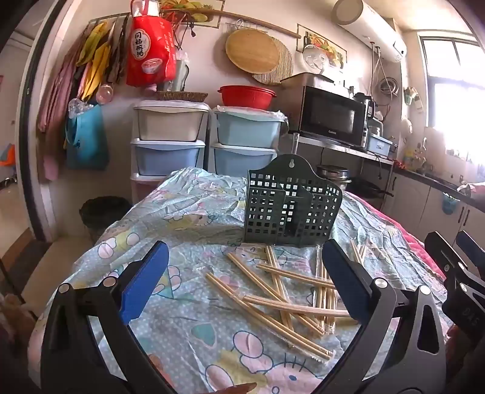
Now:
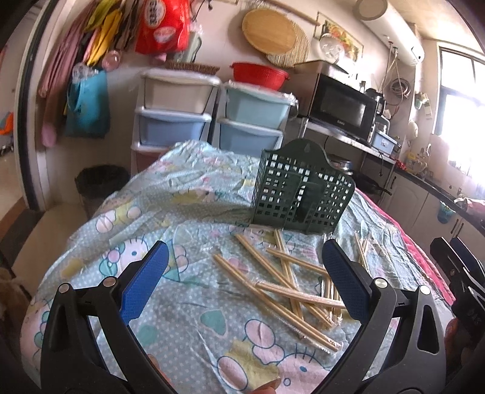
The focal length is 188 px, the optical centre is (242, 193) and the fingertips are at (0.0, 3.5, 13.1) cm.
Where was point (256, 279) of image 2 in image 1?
[244, 293]
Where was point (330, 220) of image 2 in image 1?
[322, 230]
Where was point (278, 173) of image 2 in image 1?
[263, 192]
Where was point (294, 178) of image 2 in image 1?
[280, 194]
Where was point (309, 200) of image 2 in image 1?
[298, 213]
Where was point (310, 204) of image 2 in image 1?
[299, 217]
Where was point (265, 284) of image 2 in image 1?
[253, 298]
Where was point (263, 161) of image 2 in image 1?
[248, 182]
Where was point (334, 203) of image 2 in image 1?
[325, 214]
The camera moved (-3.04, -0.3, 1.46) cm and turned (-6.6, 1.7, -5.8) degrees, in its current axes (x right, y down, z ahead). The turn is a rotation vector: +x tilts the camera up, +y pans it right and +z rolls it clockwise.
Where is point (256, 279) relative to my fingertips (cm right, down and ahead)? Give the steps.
Match in image 1: (244, 293)
Lens distortion: too large to triangulate
Depth ~ 21.2 cm
Right of the camera ~ 1.7 cm
Down from the camera ~ 10.6 cm
From the fingertips = (right, down, depth) - fingertips = (1.7, 10.6, 21.2) - (0.0, 3.5, 13.1) = (1.7, 7.1, 8.1) cm
Would the fingertips close on that exact spot? no
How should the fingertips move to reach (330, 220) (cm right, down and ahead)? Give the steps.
Match in image 1: (322, 230)
Lens distortion: too large to triangulate
Depth ~ 32.5 cm
Right of the camera ~ 16.7 cm
Down from the camera ~ 5.1 cm
From the fingertips = (right, down, depth) - fingertips = (16.7, 5.1, 32.5) - (0.0, 3.5, 13.1) = (16.7, 1.6, 19.4) cm
Would the fingertips close on that exact spot? no
